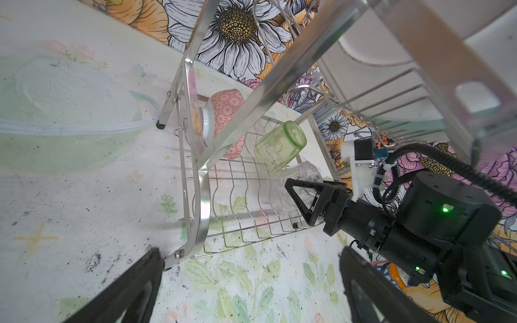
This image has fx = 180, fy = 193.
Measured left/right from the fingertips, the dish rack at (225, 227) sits 47 mm left.
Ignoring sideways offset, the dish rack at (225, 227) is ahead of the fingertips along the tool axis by 188 mm.
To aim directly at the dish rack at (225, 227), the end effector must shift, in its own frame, down.
